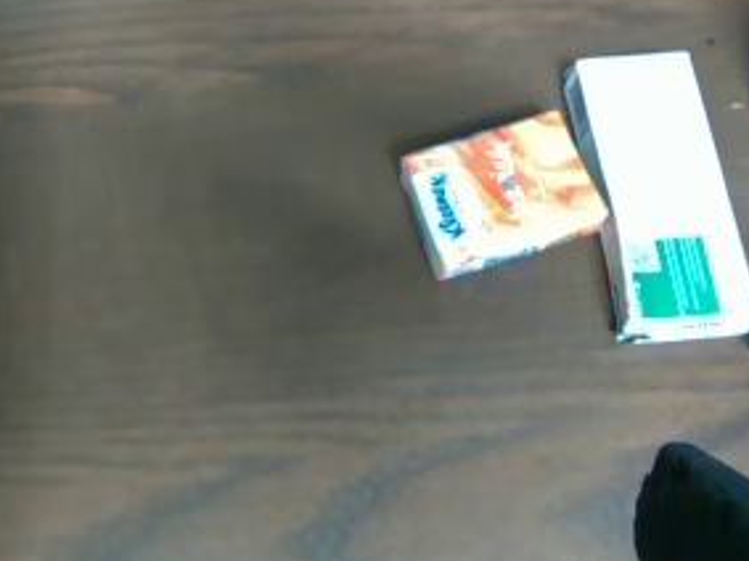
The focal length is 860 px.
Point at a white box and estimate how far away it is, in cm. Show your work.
Position in the image: (684, 295)
Opposite edges: (628, 57), (692, 336)
Apparent span = √((692 - 628)² + (336 - 57)²) = 286 px
Actual span ≈ 12.3 cm
Depth = focal length · actual span / apparent span = 860 · 12.3 / 286 = 37.0 cm
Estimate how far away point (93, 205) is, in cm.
41.2
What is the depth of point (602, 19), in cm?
41.8
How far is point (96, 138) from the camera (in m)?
0.427
